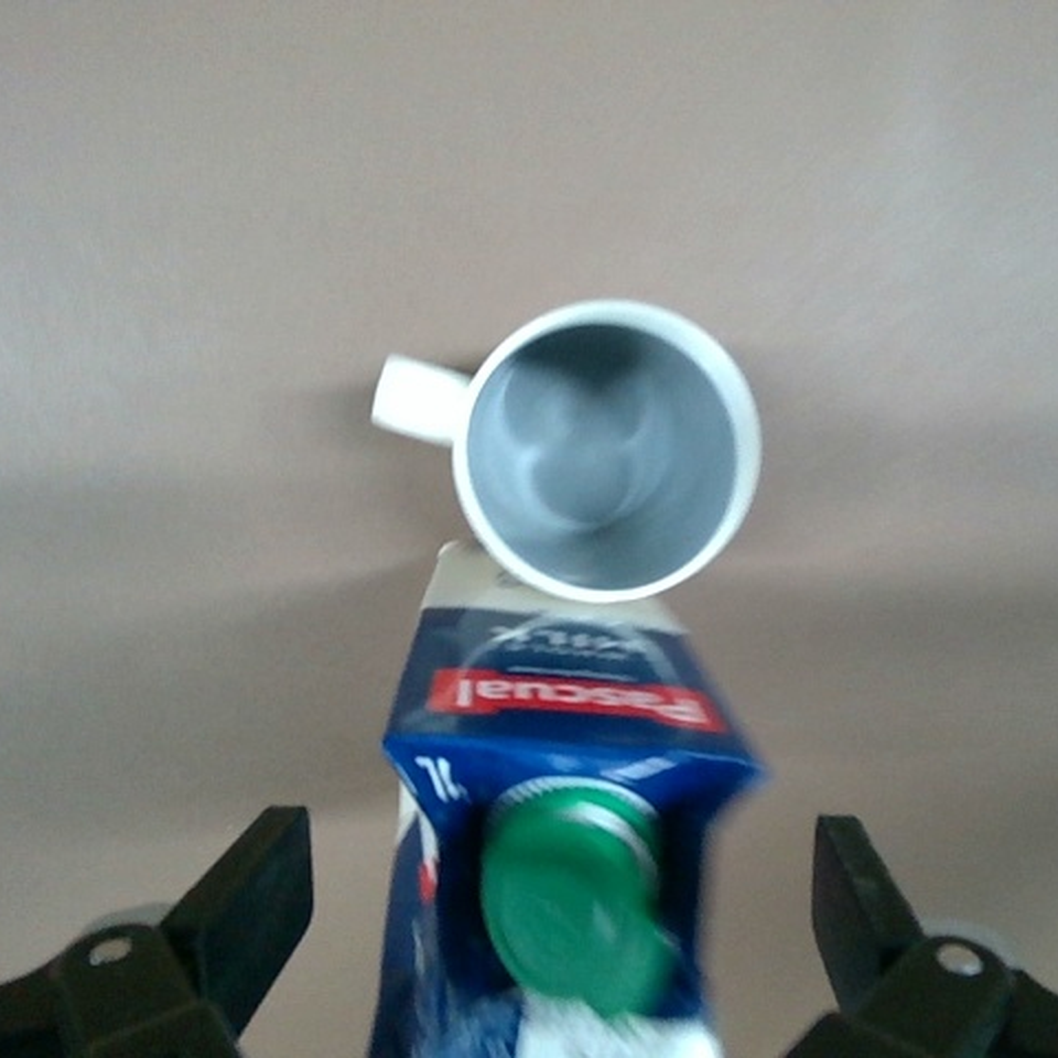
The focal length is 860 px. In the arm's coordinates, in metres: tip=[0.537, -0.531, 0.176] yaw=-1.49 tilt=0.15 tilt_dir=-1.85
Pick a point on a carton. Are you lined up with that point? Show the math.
Carton: pixel (565, 893)
Spot straight below the gripper: (563, 861)
Gap right in the image ≈ 0.000 m
Gap up in the image ≈ 0.000 m
Image right, in the arm's axes = (cos(yaw), sin(yaw)) = (cos(-1.49), sin(-1.49)) = (0.081, -0.997)
Image up, in the arm's axes = (-sin(yaw), cos(yaw)) = (0.997, 0.081)
Move = gap right * image right + gap up * image up = 0.000 * (0.081, -0.997) + 0.000 * (0.997, 0.081) = (0.000, 0.000) m
Target = tip + move = (0.537, -0.531) + (0.000, 0.000) = (0.537, -0.531) m
Distance to move = sqrt(0.000^2 + 0.000^2) = 0.000 m
Lined up (within 0.02 m)? 0.000 < 0.02, so yes
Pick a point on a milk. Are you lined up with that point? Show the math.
Milk: pixel (569, 838)
Spot straight below the gripper: (563, 861)
Gap right in the image ≈ 0.001 m
Gap up in the image ≈ 0.009 m
Image right, in the arm's axes = (cos(yaw), sin(yaw)) = (cos(-1.49), sin(-1.49)) = (0.081, -0.997)
Image up, in the arm's axes = (-sin(yaw), cos(yaw)) = (0.997, 0.081)
Move = gap right * image right + gap up * image up = 0.001 * (0.081, -0.997) + 0.009 * (0.997, 0.081) = (0.009, 0.000) m
Target = tip + move = (0.537, -0.531) + (0.009, 0.000) = (0.546, -0.531) m
Distance to move = sqrt(0.009^2 + 0.000^2) = 0.009 m
Lined up (within 0.02 m)? 0.009 < 0.02, so yes
